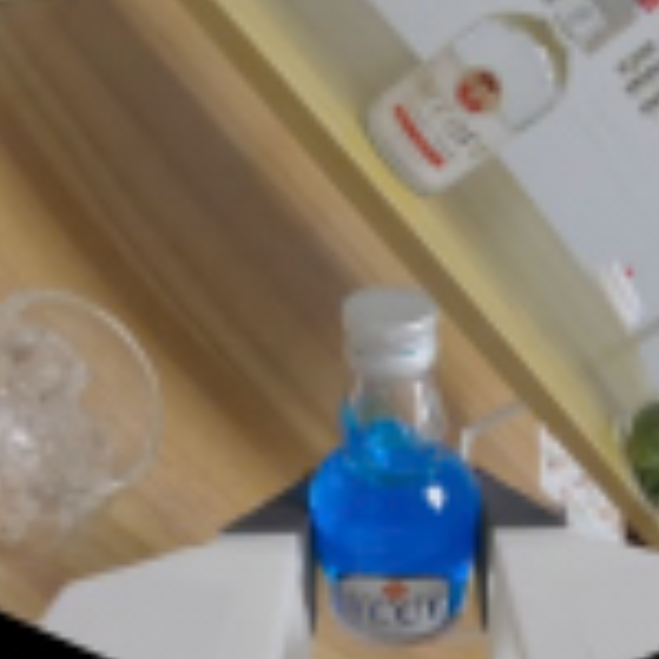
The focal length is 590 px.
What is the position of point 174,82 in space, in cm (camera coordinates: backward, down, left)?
(-40.4, -18.5, 12.3)

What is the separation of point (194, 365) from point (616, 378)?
22.2 centimetres

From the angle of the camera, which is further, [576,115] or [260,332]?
[576,115]

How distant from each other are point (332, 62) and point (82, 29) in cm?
25.6

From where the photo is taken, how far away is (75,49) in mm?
328

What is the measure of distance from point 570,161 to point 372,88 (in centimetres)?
188.4

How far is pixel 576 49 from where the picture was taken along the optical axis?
1.628m

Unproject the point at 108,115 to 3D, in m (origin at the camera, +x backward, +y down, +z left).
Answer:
(-0.331, -0.129, 0.144)

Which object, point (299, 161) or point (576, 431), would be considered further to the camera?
point (299, 161)

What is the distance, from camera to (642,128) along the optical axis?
5.586ft

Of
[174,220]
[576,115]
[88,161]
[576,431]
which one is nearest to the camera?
[576,431]

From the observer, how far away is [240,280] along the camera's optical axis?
361 mm

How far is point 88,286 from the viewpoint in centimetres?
26.8

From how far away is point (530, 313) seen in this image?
0.221 meters

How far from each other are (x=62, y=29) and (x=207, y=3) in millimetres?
249

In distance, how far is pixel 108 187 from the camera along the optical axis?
30.7 cm

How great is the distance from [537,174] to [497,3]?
626 millimetres

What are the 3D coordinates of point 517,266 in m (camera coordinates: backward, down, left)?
(-0.239, -0.025, -0.081)

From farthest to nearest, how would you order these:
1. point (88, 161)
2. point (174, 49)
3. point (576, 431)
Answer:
point (174, 49) → point (88, 161) → point (576, 431)

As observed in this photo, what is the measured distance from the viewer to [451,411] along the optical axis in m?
0.478

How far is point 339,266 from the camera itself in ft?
1.504

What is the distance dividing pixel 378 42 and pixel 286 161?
8.68 inches

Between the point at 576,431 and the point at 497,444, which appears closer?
the point at 576,431
